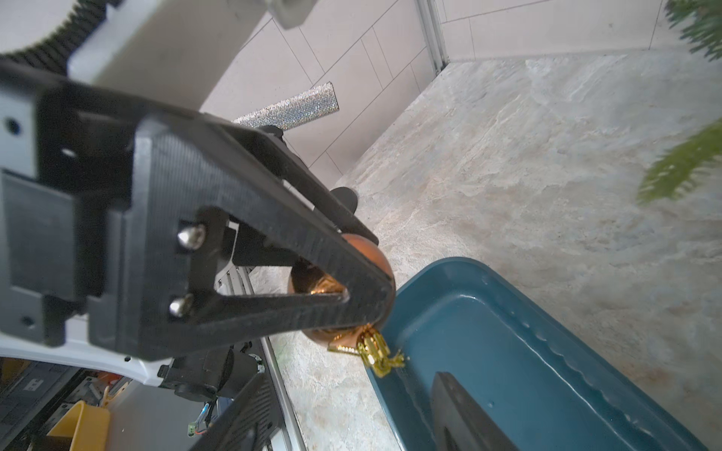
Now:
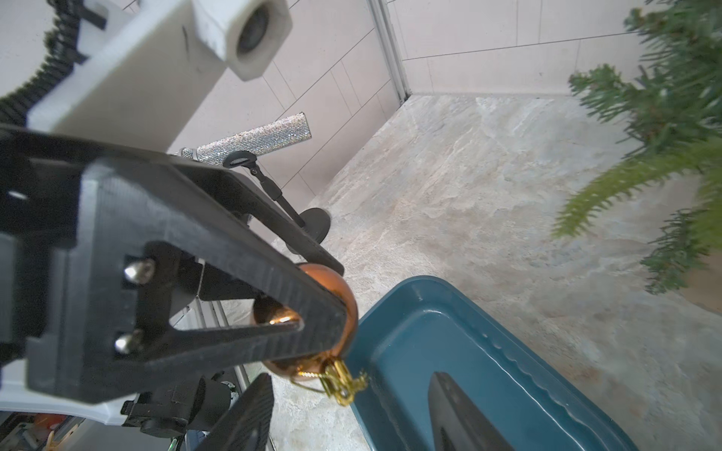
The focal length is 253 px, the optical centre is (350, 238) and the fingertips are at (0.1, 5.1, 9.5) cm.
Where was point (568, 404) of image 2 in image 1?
[627, 408]
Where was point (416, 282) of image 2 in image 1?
[449, 264]
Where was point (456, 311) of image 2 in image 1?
[493, 297]
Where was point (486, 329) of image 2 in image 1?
[528, 317]
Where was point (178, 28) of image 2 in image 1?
out of view
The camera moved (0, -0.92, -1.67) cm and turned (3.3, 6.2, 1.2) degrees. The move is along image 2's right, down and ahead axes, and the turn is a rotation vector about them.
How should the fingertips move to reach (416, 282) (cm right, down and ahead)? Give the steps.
In image 1: (449, 264)
Lens distortion: small
Without the rotation = (449, 264) rotated by (-3.3, -6.2, -1.2) degrees = (420, 276)
Shift in y = 276 - 282 = -6 px, too small to triangulate
Estimated depth ≈ 32.0 cm
Right of the camera ≈ 8.4 cm
Down from the camera ≈ 5.2 cm
Offset = (right, down, depth) - fingertips = (8.4, 5.2, 32.0) - (0.1, 5.1, 9.5) = (8.3, 0.1, 22.5) cm
Would closing now pinch that exact spot? no
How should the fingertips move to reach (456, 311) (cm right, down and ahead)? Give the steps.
In image 1: (493, 297)
Lens distortion: small
Without the rotation = (493, 297) rotated by (-3.3, -6.2, -1.2) degrees = (462, 306)
Shift in x = 462 - 456 = 6 px, too small to triangulate
Estimated depth ≈ 32.3 cm
Right of the camera ≈ 13.6 cm
Down from the camera ≈ 8.7 cm
Offset = (right, down, depth) - fingertips = (13.6, 8.7, 32.3) - (0.1, 5.1, 9.5) = (13.5, 3.6, 22.8) cm
Would closing now pinch that exact spot? no
